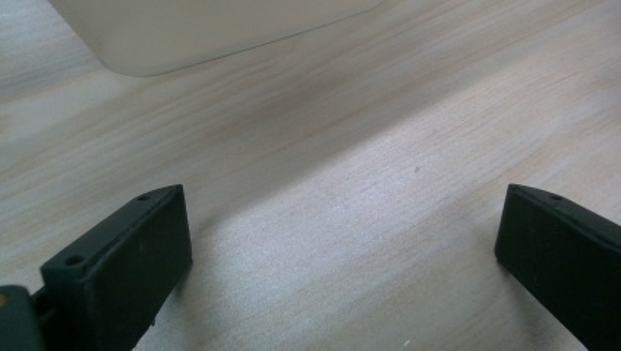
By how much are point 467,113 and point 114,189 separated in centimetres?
13.6

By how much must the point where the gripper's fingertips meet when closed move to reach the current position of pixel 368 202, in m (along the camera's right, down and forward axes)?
(0.010, 0.002, -0.003)

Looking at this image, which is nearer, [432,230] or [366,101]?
[432,230]

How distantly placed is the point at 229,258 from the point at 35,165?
8.1cm

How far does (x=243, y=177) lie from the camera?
0.114 meters

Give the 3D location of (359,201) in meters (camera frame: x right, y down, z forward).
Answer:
(0.017, 0.009, 0.111)

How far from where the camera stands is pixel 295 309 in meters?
0.096

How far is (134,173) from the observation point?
11.4 cm

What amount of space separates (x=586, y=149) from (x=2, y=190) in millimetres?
214

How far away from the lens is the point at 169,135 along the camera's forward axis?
0.399 ft

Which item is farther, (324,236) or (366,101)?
(366,101)

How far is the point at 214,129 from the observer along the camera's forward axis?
0.123 metres

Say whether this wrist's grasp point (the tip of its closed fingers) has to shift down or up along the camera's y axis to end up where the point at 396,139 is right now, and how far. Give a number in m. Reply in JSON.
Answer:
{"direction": "up", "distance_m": 0.021}

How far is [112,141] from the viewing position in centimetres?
12.0

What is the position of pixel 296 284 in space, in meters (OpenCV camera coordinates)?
(-0.004, 0.034, 0.099)

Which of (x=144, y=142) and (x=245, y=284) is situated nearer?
(x=245, y=284)

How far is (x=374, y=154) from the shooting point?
0.119 m

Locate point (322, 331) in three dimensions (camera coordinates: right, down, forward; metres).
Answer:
(0.004, 0.046, 0.093)

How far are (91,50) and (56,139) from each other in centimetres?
4.1

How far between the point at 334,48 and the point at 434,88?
0.046 metres

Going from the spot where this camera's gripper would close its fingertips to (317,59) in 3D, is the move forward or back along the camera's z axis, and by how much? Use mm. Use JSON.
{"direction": "forward", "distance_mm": 25}

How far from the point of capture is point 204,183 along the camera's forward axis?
0.371 feet

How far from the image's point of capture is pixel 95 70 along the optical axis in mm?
135

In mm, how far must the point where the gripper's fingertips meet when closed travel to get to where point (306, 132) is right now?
28

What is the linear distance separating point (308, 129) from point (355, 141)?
1.9 centimetres
